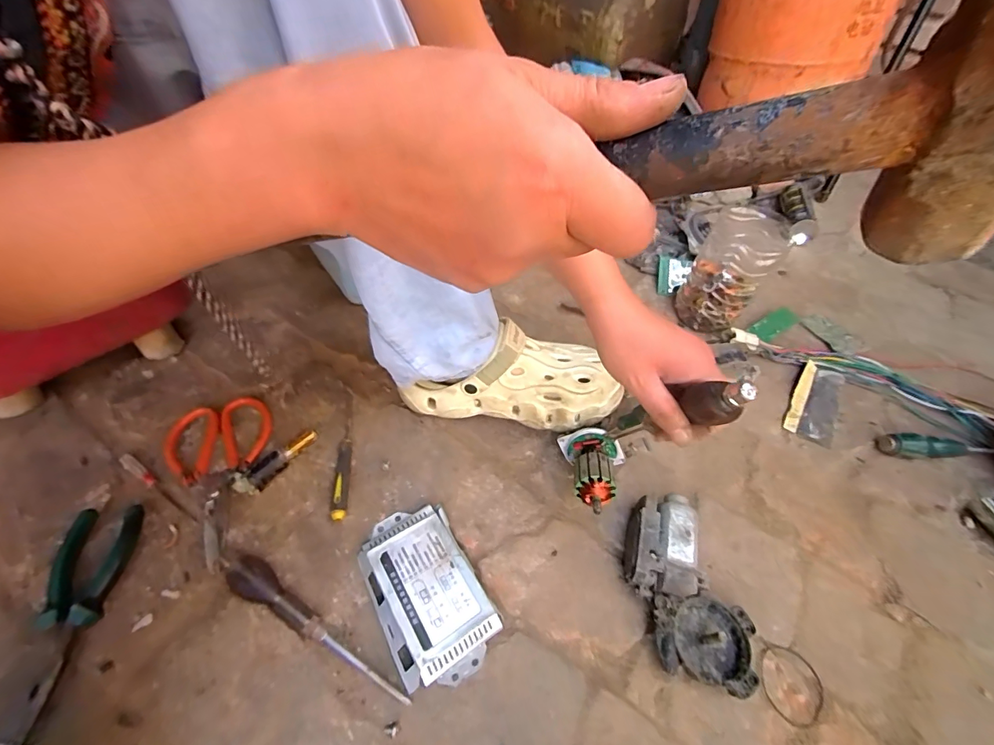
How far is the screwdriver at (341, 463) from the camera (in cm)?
49.6
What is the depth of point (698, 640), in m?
0.370
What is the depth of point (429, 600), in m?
0.397
